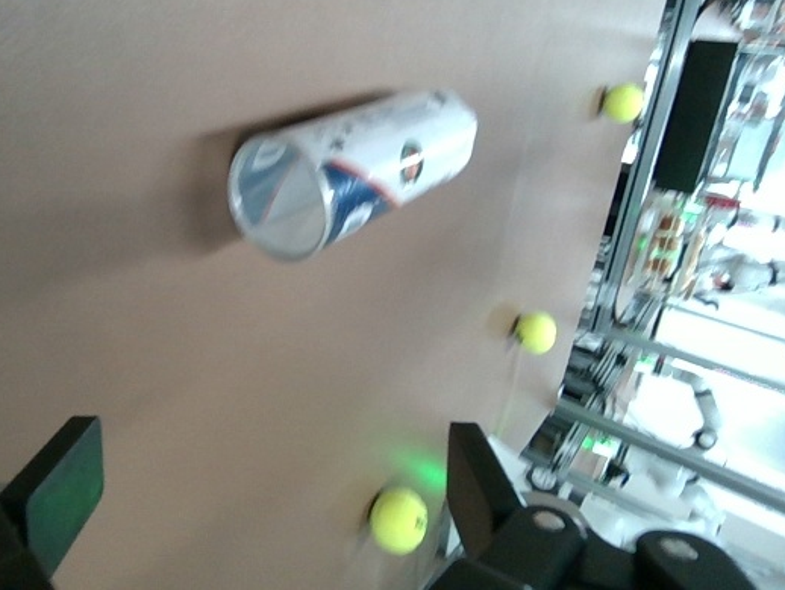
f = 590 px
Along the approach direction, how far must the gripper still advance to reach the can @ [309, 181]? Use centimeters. 17.5
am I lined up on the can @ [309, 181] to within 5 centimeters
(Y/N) N
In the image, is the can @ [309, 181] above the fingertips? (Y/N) Y
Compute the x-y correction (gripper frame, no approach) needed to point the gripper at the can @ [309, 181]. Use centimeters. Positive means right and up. (0.9, 7.6)
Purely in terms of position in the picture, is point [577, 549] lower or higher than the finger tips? lower
